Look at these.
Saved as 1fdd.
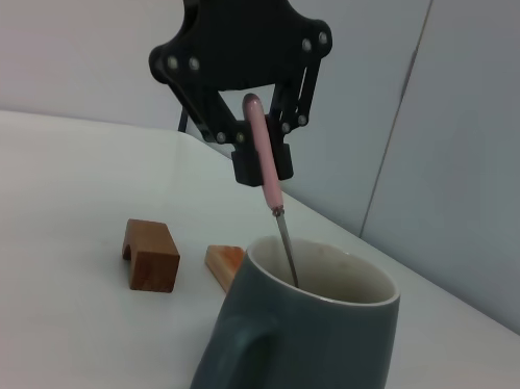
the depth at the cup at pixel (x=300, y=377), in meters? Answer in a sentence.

The cup at pixel (x=300, y=377) appears at a camera distance of 0.277 m.

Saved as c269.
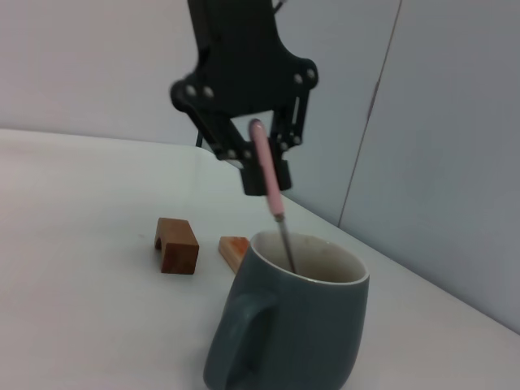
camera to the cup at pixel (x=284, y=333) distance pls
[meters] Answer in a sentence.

The distance between the lens and the cup at pixel (x=284, y=333) is 0.282 m.

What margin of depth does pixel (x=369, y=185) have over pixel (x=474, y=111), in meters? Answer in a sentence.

Taking pixel (x=474, y=111) as the reference, pixel (x=369, y=185) is farther away by 0.115 m.

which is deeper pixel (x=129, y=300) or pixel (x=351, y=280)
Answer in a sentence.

Measured from the camera, the farther of pixel (x=129, y=300) and pixel (x=351, y=280) is pixel (x=129, y=300).

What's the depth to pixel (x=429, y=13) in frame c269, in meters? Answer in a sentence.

Pixel (x=429, y=13) in frame c269 lies at roughly 0.564 m from the camera.

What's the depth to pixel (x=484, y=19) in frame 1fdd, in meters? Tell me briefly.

The scene depth at pixel (x=484, y=19) in frame 1fdd is 0.557 m.

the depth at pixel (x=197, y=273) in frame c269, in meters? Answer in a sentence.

Looking through the camera, pixel (x=197, y=273) in frame c269 is about 0.441 m away.

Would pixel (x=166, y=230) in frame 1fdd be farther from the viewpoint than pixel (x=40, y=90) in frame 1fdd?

no

